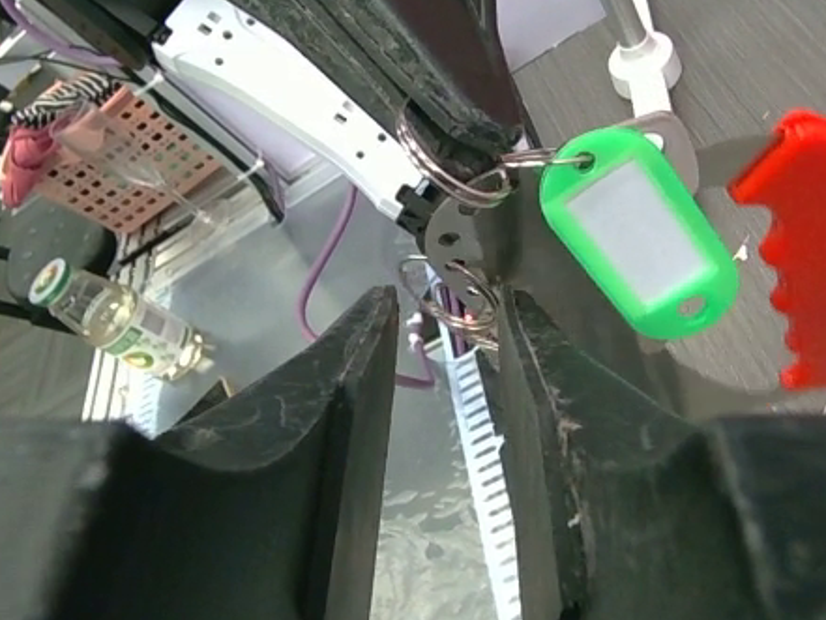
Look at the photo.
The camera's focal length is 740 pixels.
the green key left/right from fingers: 3 cm to the right
